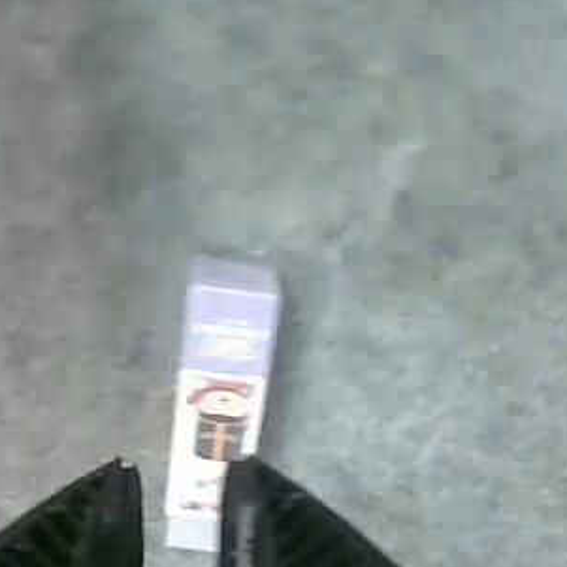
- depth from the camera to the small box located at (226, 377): 6.3 inches
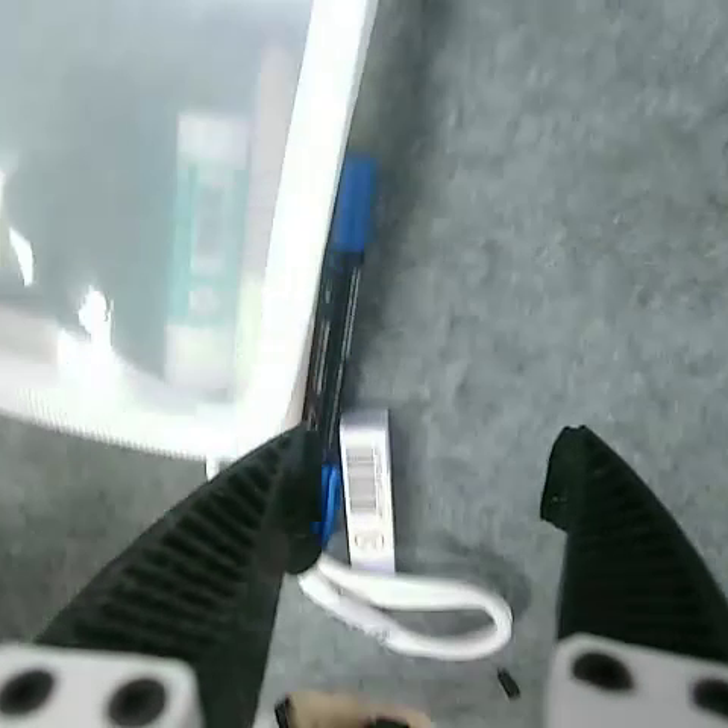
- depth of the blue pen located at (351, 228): 7.6 inches
